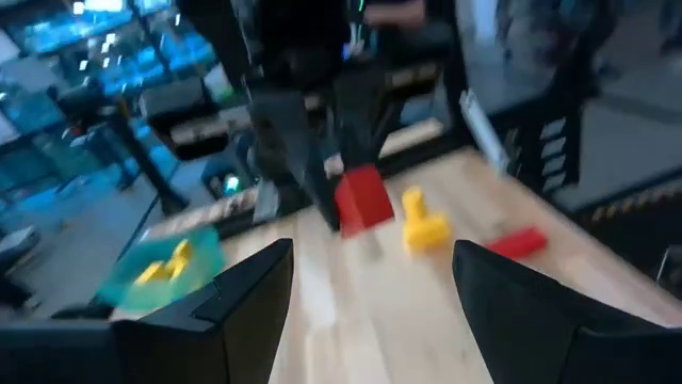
Prompt: how much do i slide the jaws over and up or down so they're lined up on the red block at pixel x=360, y=196
Give it in cm. Number only. Count right and up as positive.
Response: (-0.3, 0.5)

Prompt: tcp to the red block at pixel x=360, y=196 along the approach axis, how far
Give it in cm. Number only.
Response: 3.9

